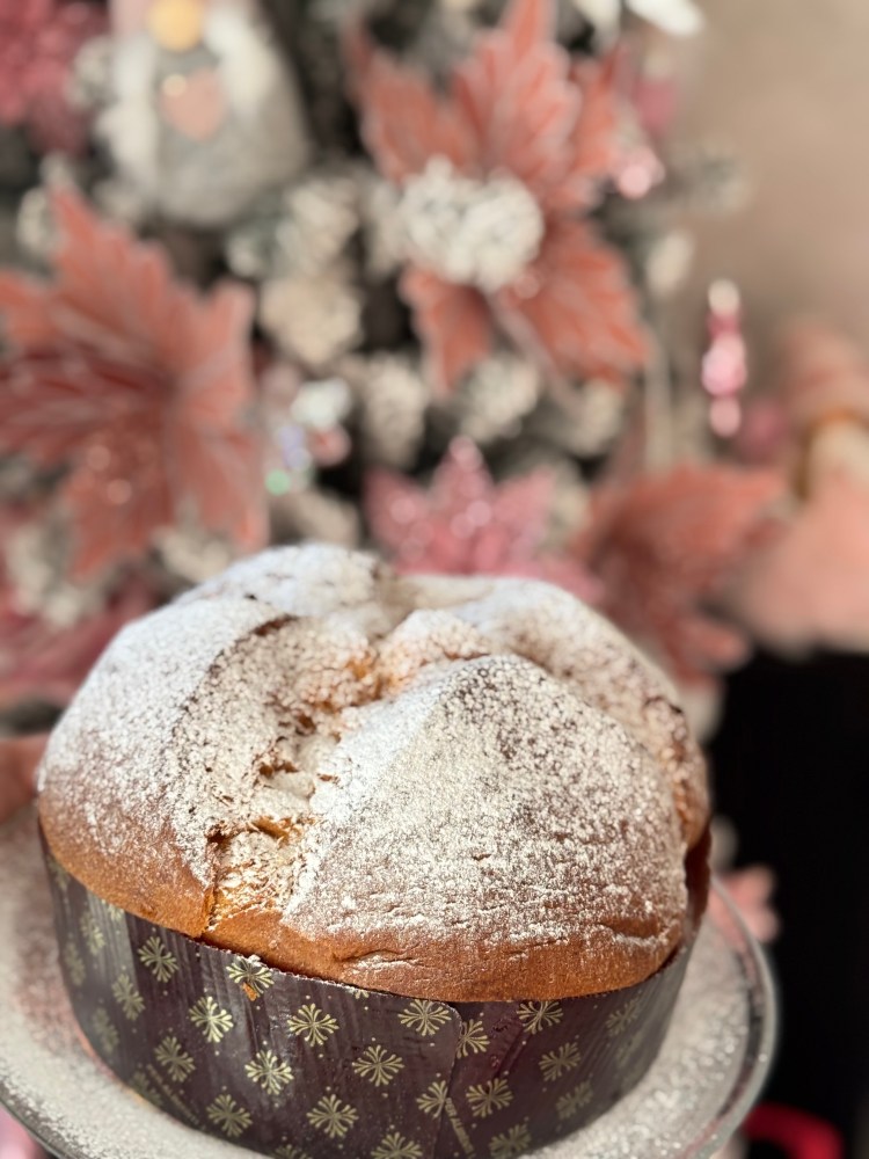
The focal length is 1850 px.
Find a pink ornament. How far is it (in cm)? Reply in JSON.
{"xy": [724, 361], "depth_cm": 115.6}
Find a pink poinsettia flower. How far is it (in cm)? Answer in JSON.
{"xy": [469, 522], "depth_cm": 97.3}
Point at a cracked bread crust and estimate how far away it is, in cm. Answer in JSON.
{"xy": [387, 779], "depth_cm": 65.2}
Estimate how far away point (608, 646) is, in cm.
72.2
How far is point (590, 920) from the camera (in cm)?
65.4
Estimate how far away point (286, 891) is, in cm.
65.1
